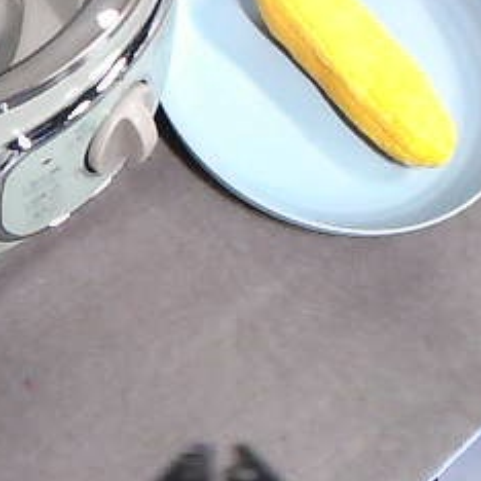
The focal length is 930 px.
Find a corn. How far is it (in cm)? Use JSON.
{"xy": [311, 7], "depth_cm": 46.0}
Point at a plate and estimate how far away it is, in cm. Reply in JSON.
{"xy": [247, 112], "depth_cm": 46.3}
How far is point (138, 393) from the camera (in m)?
0.409
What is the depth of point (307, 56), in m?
0.464
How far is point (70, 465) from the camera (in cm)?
39.2
